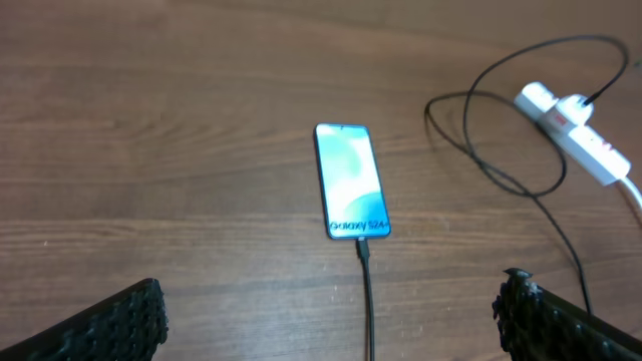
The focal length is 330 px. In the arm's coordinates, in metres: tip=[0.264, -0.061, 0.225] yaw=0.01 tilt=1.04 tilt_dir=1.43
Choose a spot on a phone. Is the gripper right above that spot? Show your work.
Phone: pixel (357, 220)
Spot straight below the gripper: (251, 355)
Offset right in the picture: about 0.101 m
Offset up in the picture: about 0.140 m
Picture right, in the arm's axes = (cos(yaw), sin(yaw)) = (cos(0.01), sin(0.01)) = (1.000, 0.010)
Picture up, in the arm's axes = (-sin(yaw), cos(yaw)) = (-0.010, 1.000)
Move = offset right * picture right + offset up * picture up = 0.101 * (1.000, 0.010) + 0.140 * (-0.010, 1.000) = (0.100, 0.141) m
New position = tip + move = (0.264, -0.061) + (0.100, 0.141) = (0.364, 0.080) m
Distance to move = sqrt(0.100^2 + 0.141^2) = 0.173 m
Lined up (within 0.02 m)? 0.173 >= 0.02, so no
